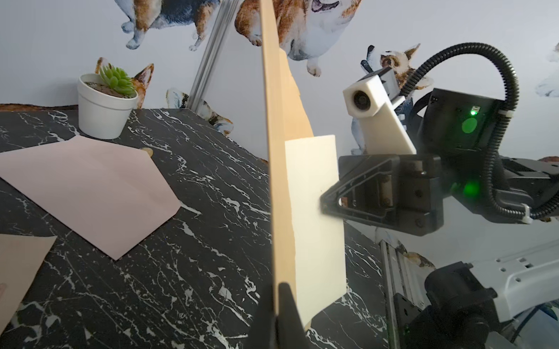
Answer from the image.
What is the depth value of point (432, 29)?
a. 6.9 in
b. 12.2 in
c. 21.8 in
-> c
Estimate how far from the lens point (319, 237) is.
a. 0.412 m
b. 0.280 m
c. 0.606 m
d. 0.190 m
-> d
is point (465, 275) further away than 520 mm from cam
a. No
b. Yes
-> a
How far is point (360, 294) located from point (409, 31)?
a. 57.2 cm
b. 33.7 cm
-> a
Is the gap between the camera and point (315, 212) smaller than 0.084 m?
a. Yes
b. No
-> b
